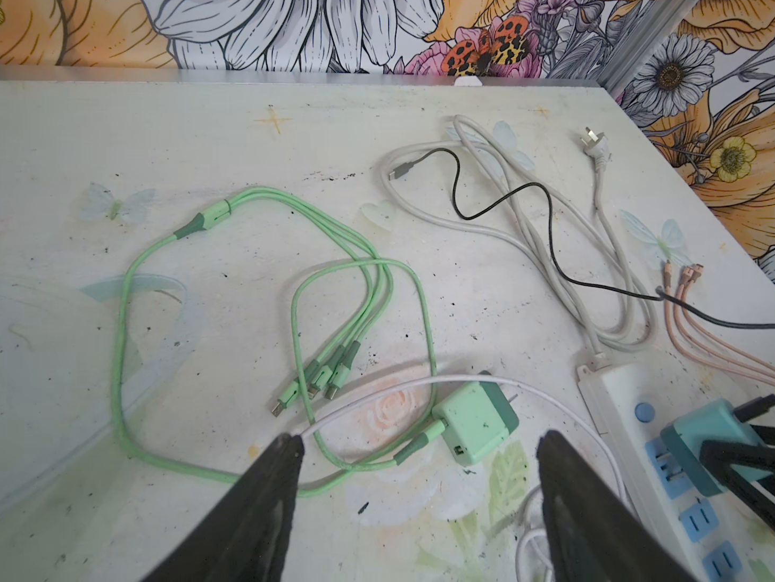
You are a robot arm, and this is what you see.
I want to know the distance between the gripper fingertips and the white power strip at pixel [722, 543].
Around 29.0 centimeters

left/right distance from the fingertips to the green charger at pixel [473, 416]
Right 3.7 centimeters

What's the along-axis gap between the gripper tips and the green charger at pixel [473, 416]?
Around 10.3 centimeters

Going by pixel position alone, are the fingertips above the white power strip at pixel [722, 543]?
Yes

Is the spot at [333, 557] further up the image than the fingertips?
No

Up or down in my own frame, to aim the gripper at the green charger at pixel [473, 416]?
Down

